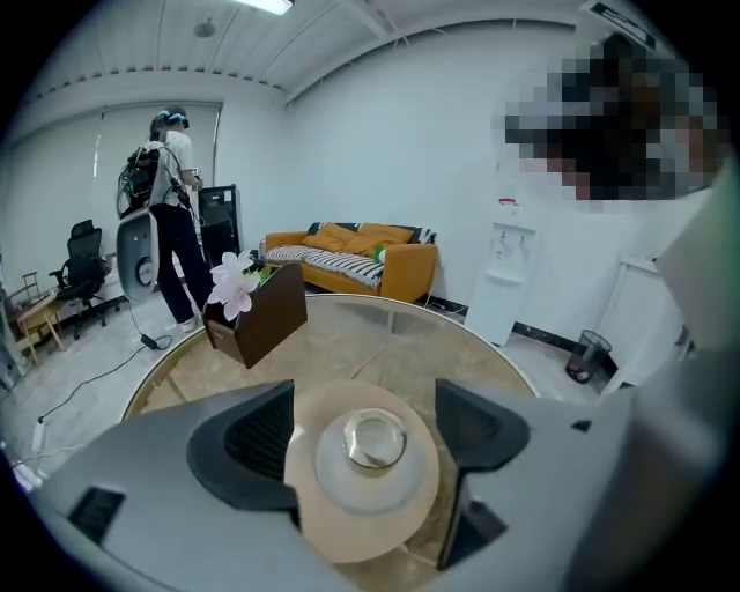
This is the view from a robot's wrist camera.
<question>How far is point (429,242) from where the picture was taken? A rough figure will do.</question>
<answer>Roughly 1.4 metres from the viewpoint.</answer>
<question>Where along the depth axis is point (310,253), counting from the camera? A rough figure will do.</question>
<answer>It's about 1.5 metres away.</answer>
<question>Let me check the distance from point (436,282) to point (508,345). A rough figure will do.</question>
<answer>I'd say 0.8 metres.</answer>
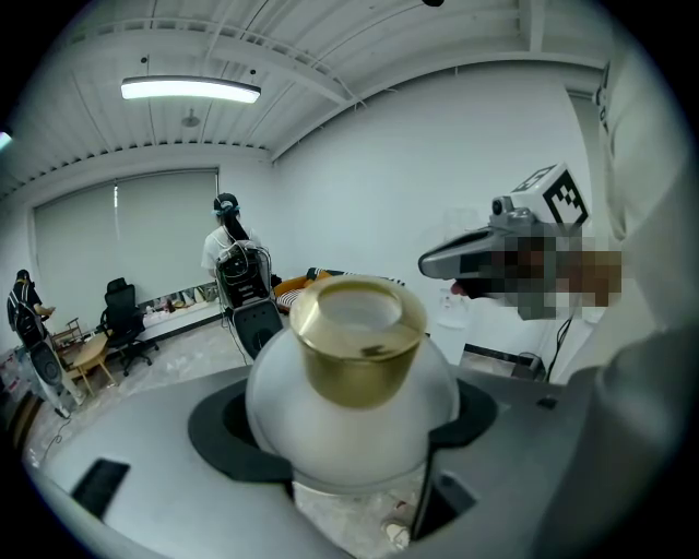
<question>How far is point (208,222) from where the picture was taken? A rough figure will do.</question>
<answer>Roughly 2.3 metres from the viewpoint.</answer>
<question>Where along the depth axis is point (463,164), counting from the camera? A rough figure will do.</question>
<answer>It's about 1.1 metres away.</answer>
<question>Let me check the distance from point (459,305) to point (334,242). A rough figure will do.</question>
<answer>I'd say 1.7 metres.</answer>
